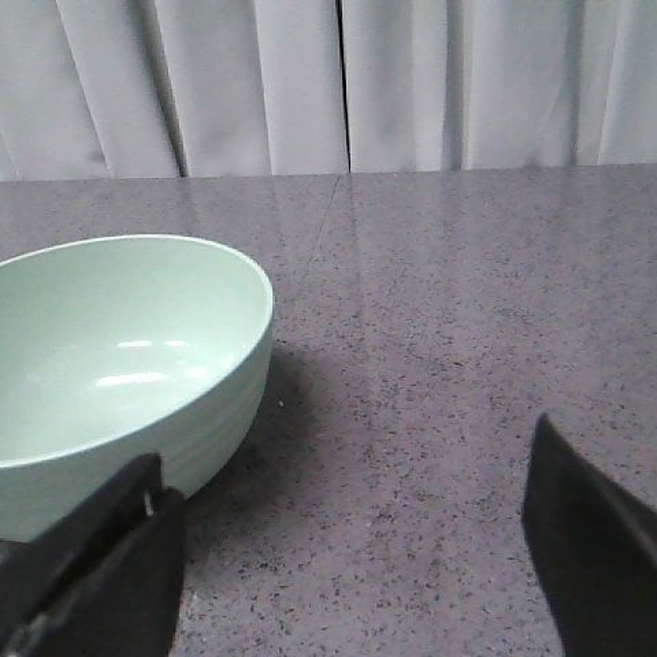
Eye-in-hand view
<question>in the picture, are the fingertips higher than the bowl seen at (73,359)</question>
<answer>no</answer>
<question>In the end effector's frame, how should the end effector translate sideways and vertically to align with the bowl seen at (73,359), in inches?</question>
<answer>left 6.5 inches / down 4.0 inches</answer>
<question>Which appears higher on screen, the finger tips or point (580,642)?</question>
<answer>the finger tips</answer>
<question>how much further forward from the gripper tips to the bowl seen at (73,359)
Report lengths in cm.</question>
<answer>27.9 centimeters</answer>
